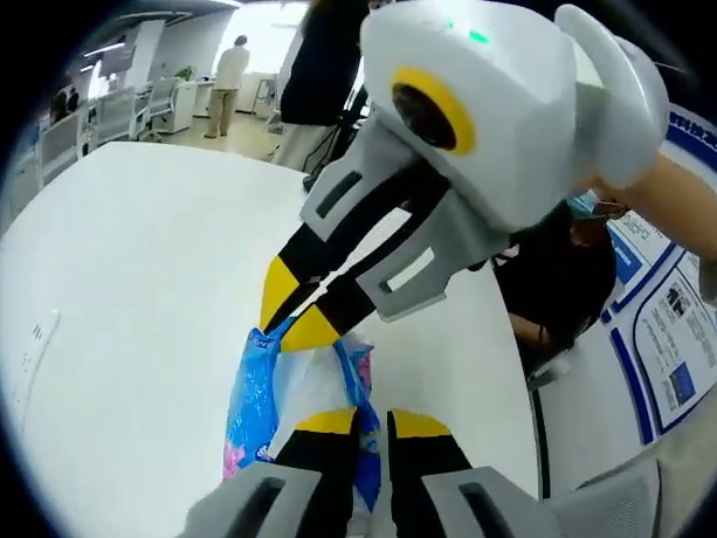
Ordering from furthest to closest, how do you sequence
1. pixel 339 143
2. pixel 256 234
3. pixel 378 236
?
pixel 339 143
pixel 378 236
pixel 256 234

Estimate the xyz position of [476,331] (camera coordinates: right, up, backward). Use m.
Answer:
(0.157, -0.081, -0.293)

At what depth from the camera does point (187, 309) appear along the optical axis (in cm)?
18.6

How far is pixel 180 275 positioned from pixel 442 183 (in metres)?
0.249

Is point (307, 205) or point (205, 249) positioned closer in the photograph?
point (307, 205)

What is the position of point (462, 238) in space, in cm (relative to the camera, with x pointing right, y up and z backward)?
(4.0, 1.3, -9.0)

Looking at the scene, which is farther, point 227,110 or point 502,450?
point 227,110

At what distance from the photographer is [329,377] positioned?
12.4 cm

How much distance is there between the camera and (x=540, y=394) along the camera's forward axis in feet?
3.673

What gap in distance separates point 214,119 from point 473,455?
11.359 ft

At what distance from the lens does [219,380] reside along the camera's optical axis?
0.155 m

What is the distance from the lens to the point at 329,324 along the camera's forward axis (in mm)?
113

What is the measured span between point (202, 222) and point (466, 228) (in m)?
0.309

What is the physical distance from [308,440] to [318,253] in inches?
3.12

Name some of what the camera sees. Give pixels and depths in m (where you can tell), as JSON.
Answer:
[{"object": "white table", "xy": [130, 295]}, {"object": "blue plastic pack", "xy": [296, 394], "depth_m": 0.112}]

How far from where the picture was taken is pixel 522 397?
232 millimetres

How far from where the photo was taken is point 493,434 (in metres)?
0.185

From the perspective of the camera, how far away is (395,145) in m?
0.094
